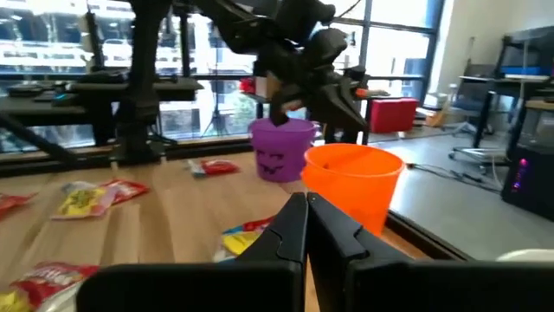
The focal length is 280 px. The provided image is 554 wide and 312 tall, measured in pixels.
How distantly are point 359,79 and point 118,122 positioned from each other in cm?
54.4

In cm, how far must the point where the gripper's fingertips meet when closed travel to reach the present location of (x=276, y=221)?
3.2

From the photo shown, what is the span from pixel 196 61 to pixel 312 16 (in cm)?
332.0

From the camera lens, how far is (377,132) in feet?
13.30

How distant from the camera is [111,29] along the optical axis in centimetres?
280.4

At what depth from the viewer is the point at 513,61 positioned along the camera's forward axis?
8.862ft

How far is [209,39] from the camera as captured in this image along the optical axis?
336.4 cm

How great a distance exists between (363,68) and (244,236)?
12.20 inches

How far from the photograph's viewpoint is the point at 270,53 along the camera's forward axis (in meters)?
0.43

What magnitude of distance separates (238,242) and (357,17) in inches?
174.67

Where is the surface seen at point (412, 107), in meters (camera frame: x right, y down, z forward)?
(1.886, -0.712, 4.086)

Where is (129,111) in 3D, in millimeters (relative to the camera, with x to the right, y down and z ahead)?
(-343, -100, 626)

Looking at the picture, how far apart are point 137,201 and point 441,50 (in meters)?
5.22

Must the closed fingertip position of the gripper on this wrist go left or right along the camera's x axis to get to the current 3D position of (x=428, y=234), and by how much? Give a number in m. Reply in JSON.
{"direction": "right", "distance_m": 0.199}

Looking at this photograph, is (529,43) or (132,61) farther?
(529,43)

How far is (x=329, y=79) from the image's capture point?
0.40 metres

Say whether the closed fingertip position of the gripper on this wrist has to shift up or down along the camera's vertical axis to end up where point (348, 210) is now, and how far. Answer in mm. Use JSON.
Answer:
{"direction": "down", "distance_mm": 54}

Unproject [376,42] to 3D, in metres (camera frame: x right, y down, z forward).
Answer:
(1.429, -1.731, 4.298)

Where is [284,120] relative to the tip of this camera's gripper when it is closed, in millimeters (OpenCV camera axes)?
(-8, -66, 265)

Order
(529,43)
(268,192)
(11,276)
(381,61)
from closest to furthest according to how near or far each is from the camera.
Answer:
1. (11,276)
2. (268,192)
3. (529,43)
4. (381,61)

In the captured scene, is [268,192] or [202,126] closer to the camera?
[268,192]

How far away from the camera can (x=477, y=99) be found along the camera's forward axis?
385.2 centimetres

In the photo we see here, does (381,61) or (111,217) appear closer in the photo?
(111,217)

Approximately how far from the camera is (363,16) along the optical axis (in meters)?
4.10

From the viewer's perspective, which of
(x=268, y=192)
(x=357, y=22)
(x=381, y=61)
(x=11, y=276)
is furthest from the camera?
(x=381, y=61)

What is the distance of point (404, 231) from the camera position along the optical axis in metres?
0.42

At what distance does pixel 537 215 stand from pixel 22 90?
11.043 ft
